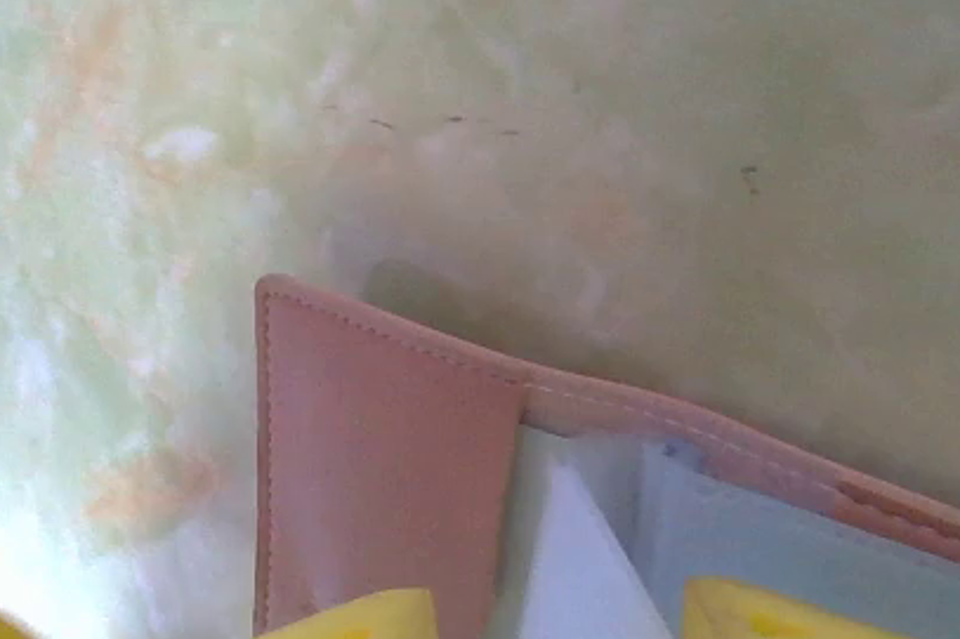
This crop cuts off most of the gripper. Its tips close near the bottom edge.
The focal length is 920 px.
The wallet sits 12.6 centimeters from the camera.
